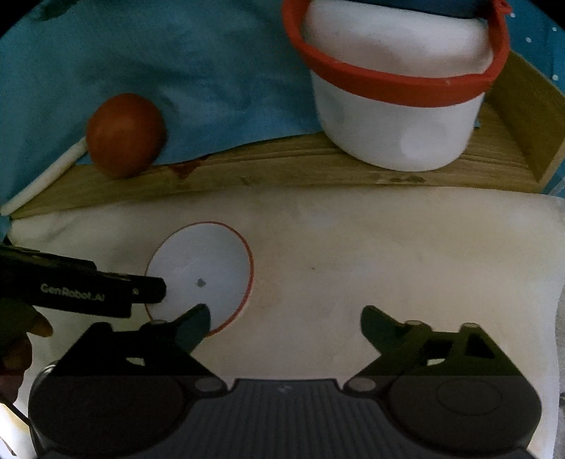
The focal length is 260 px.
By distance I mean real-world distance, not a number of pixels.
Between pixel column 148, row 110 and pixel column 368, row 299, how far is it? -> 212mm
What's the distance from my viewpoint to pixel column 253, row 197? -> 218mm
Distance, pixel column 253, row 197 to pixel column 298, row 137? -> 69mm
